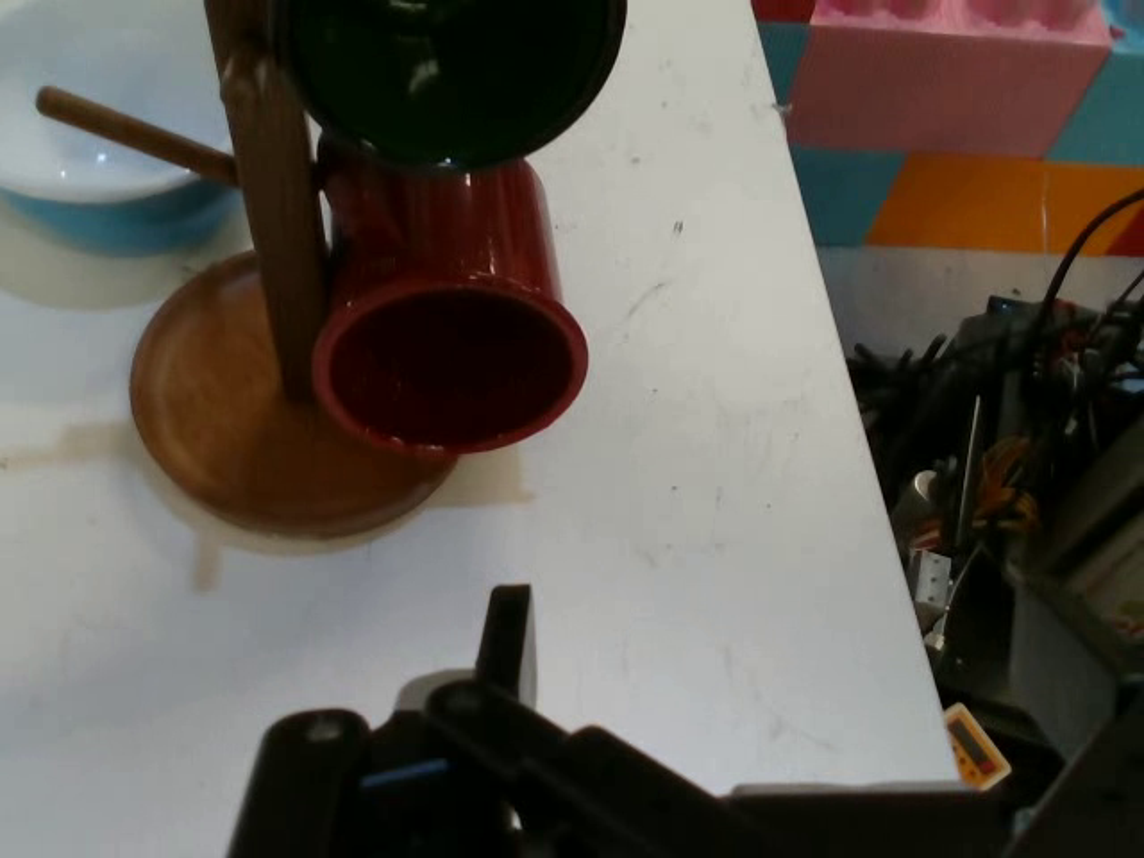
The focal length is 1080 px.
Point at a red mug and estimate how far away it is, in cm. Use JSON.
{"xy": [451, 353], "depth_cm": 45.8}
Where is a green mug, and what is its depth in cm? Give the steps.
Location: (462, 84)
Edges: (295, 84), (603, 84)
Span in the image = 603 - 295 = 308 px
Real span: about 8.1 cm
Depth = focal length * real span / span in the image = 1080 * 8.1 / 308 = 28.4 cm
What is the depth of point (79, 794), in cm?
38.6
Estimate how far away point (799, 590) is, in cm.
45.5
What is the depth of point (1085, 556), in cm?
75.4
